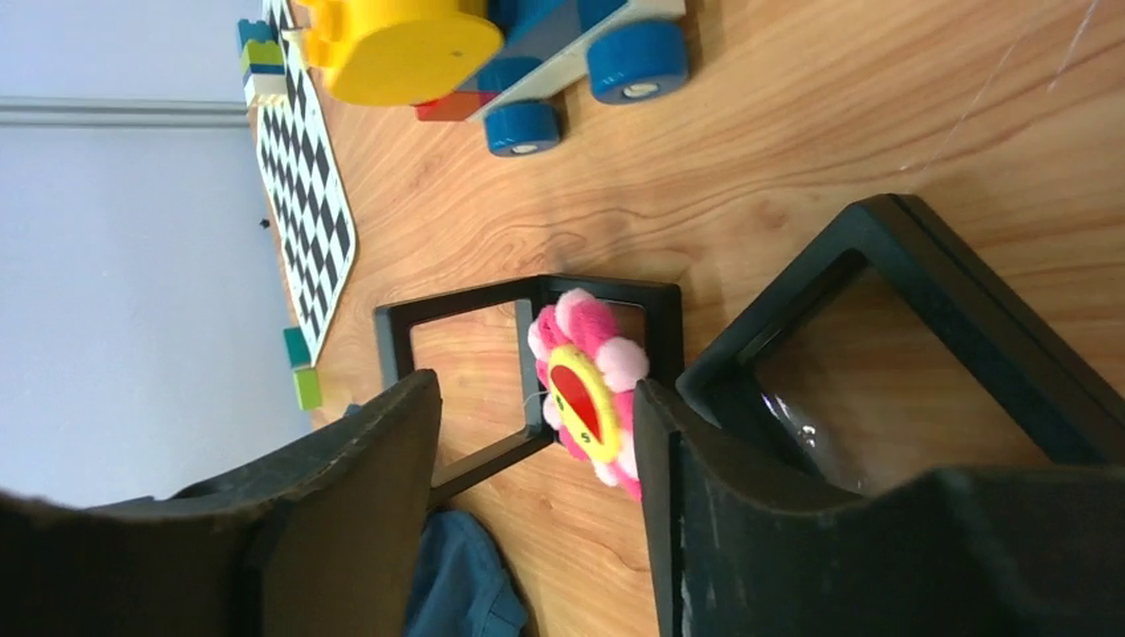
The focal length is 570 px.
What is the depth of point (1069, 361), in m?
0.097
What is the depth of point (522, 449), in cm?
22.0
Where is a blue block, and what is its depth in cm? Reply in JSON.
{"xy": [255, 32], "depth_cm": 57.4}
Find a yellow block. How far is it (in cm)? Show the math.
Position in the image: (396, 49)
Edges: (305, 53), (495, 53)
Apparent size = 495 - 305 = 190 px
Real size ≈ 5.0 cm
Depth = focal length × real size / apparent size = 570 × 5.0 / 190 = 15.0 cm
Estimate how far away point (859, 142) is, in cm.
12.4
